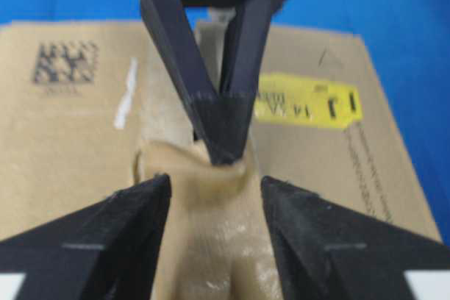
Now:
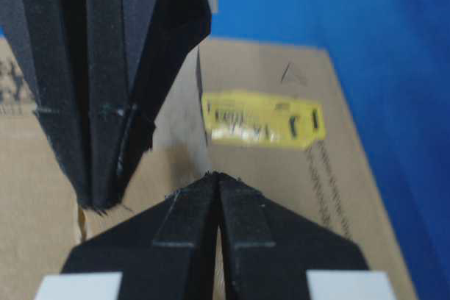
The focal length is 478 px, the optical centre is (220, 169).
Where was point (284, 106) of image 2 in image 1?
[322, 88]
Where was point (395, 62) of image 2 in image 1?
[423, 51]
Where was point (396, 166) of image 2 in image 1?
[424, 153]
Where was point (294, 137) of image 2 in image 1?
[333, 117]
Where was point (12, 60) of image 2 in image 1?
[66, 45]
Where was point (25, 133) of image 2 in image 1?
[80, 111]
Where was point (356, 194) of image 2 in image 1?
[393, 172]
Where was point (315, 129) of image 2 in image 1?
[353, 110]
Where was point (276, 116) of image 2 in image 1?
[315, 98]
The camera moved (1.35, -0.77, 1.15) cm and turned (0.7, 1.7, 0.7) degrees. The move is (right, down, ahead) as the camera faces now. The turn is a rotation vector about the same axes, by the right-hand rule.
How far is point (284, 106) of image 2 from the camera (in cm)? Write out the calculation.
Match in image 1: (322, 88)
Lens distortion: small
Corrected for the turn = (322, 88) rotated by (-0.7, -1.7, -0.7) degrees = (306, 93)
Disparity in x = 306 - 284 = 22 px
Pixels from centre = 306 - 220 = 86 px
Depth = (focal length × move right - pixels from centre × move ahead) / disparity = (478 × 1.35 - 86 × 1.15) / 22 = (645.3 - 98.9) / 22 = 546.4 / 22 = 24.8 cm
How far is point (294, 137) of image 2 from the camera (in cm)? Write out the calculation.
Match in image 1: (333, 117)
Lens distortion: small
Corrected for the turn = (333, 117) rotated by (-0.7, -1.7, -0.7) degrees = (317, 122)
Disparity in x = 317 - 294 = 23 px
Pixels from centre = 317 - 220 = 97 px
Depth = (focal length × move right - pixels from centre × move ahead) / disparity = (478 × 1.35 - 97 × 1.15) / 23 = (645.3 - 111.55) / 23 = 533.75 / 23 = 23.2 cm
